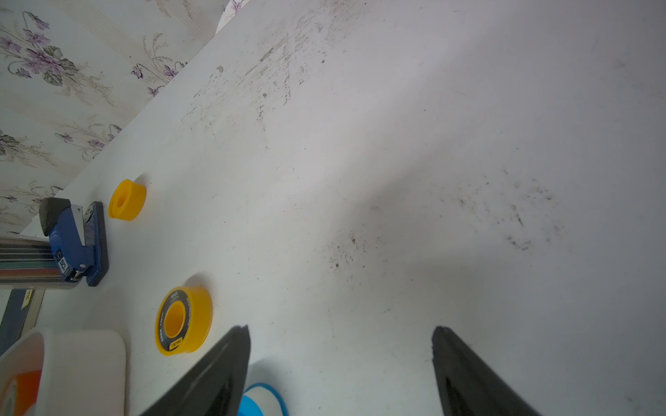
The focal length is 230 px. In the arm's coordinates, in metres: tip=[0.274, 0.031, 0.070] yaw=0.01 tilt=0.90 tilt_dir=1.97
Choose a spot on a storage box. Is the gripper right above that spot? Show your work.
Storage box: pixel (82, 370)
Spot straight below the gripper: (381, 324)
Gap right in the picture ≈ -0.273 m
Gap up in the picture ≈ -0.046 m
Picture right, in the arm's axes = (cos(yaw), sin(yaw)) = (cos(0.01), sin(0.01)) = (1.000, 0.010)
Picture up, in the arm's axes = (-sin(yaw), cos(yaw)) = (-0.010, 1.000)
Move = gap right · picture right + gap up · picture up = -0.273 · (1.000, 0.010) + (-0.046) · (-0.010, 1.000) = (-0.273, -0.049) m
Target = tip + move = (0.274, 0.031) + (-0.273, -0.049) = (0.001, -0.018) m
Length of the move = √((-0.273)² + (-0.049)²) = 0.277 m
Lined up (within 0.02 m)? 0.277 ≥ 0.02, so no
